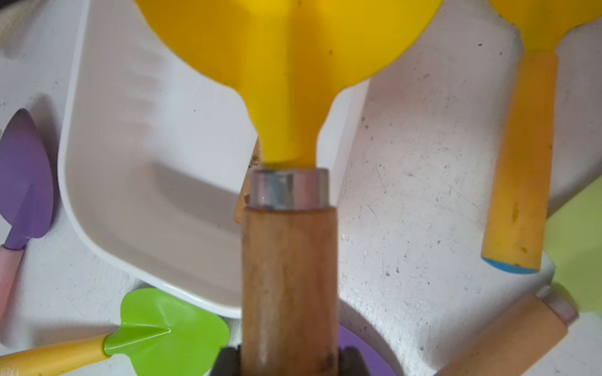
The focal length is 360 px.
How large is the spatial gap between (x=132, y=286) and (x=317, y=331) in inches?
9.70

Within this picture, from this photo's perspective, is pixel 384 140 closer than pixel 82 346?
Yes

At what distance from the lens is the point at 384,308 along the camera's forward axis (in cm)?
22.6

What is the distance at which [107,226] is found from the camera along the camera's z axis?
0.22 metres

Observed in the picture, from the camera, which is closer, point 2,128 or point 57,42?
point 57,42

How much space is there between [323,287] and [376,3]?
6.3 centimetres

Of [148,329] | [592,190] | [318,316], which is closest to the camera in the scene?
[318,316]

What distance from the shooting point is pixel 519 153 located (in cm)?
18.1

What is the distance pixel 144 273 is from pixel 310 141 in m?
0.15

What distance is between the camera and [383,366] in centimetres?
22.5

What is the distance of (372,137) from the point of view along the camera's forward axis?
21.9cm

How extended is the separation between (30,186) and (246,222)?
0.966 ft

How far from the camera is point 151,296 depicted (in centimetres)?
26.7

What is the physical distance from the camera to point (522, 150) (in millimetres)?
181

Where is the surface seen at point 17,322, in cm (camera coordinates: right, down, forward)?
(-25.1, 11.0, 32.0)

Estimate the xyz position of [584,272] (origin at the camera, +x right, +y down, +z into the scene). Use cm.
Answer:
(14.8, 4.1, 19.2)

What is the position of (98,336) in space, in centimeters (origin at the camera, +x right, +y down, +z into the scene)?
(-15.7, 10.7, 28.3)

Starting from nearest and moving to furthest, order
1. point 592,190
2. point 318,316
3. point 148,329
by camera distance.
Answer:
point 318,316 → point 592,190 → point 148,329

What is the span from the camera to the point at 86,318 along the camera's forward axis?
297mm

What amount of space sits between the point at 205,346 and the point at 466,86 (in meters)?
0.24

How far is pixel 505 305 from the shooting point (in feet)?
0.68

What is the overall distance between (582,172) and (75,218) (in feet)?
0.92

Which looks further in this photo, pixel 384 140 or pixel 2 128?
pixel 2 128
